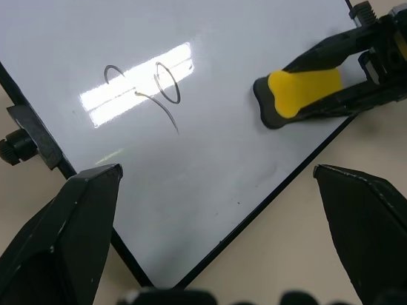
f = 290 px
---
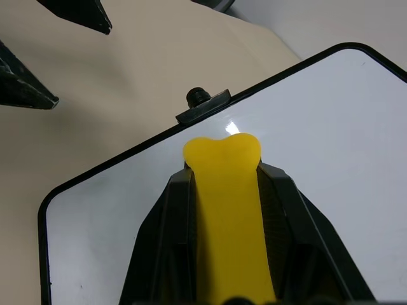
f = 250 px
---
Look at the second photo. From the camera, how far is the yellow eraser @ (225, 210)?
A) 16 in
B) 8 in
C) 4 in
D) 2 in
C
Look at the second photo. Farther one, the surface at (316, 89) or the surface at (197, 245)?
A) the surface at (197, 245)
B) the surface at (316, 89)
B
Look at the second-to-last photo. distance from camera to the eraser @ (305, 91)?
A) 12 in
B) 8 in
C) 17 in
B
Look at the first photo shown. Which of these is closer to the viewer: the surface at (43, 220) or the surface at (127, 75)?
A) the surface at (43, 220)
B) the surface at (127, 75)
A
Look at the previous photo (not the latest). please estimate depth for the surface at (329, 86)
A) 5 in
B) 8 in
B
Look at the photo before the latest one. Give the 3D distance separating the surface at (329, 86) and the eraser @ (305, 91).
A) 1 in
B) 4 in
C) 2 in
A
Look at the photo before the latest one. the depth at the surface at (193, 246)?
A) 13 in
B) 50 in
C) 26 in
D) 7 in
D
